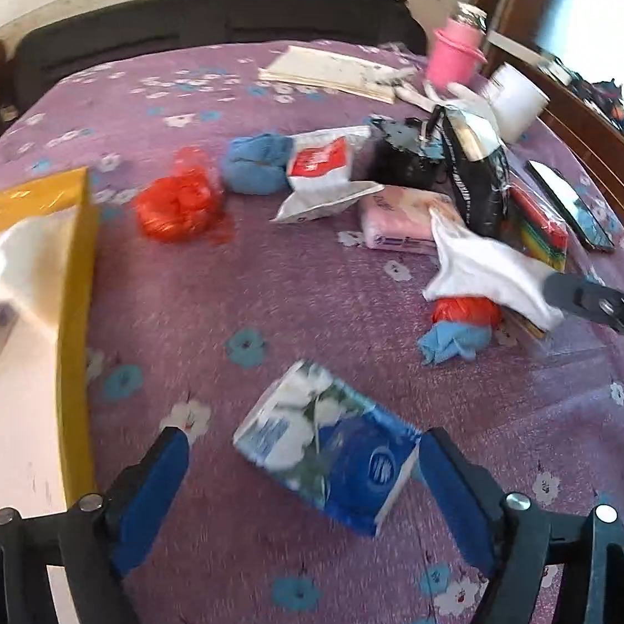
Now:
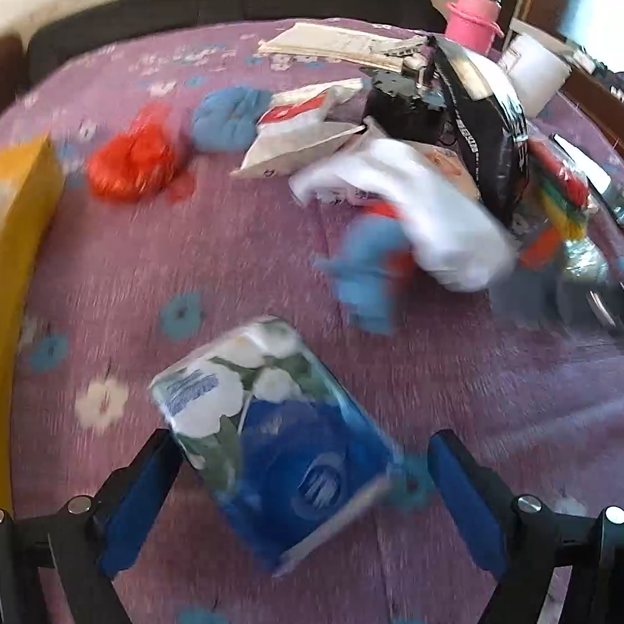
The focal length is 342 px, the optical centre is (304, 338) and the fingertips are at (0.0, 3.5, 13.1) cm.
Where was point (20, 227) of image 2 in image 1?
[78, 264]
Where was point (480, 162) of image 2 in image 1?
[471, 209]
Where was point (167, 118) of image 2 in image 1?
[205, 164]
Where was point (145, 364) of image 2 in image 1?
[221, 387]
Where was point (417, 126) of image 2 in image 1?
[420, 177]
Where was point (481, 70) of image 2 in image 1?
[477, 133]
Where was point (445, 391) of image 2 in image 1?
[449, 395]
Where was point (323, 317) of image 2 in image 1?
[358, 345]
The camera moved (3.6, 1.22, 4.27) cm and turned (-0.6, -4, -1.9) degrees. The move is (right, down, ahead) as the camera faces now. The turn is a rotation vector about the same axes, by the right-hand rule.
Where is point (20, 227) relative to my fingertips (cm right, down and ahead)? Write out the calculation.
Same point in image 1: (78, 264)
Lens distortion: too large to triangulate
Depth: about 13.2 cm
Right of the camera: about -15.7 cm
Down from the camera: about -6.1 cm
From the fingertips = (right, down, depth) - fingertips = (-15.7, -6.1, 13.2) - (0.0, 3.5, 13.1) = (-15.7, -9.6, 0.1) cm
Between the fingers? no
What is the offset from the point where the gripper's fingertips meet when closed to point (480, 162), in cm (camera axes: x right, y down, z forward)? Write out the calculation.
Same point in image 1: (471, 209)
Lens distortion: too large to triangulate
Depth: about 16.0 cm
Right of the camera: about 10.2 cm
Down from the camera: about -10.2 cm
From the fingertips = (right, down, depth) - fingertips = (10.2, -10.2, 16.0) - (0.0, 3.5, 13.1) = (10.2, -13.7, 2.9) cm
Between the fingers? no
